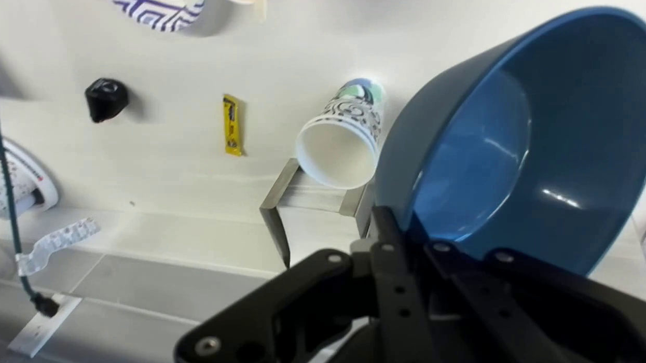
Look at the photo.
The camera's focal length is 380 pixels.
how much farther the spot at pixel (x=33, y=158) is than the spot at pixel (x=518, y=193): 65 cm
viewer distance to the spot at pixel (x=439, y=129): 14 cm
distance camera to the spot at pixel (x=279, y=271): 71 cm
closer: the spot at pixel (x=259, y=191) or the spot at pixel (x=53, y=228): the spot at pixel (x=259, y=191)
